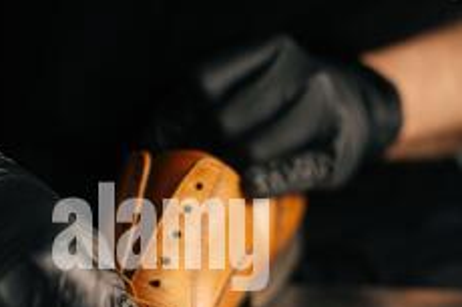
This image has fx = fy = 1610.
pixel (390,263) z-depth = 40.8 in.
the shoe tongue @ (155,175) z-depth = 35.3 in.
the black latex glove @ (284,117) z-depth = 37.2 in.
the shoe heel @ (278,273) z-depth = 39.4 in.
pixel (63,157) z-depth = 40.2 in.
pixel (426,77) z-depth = 40.5 in.
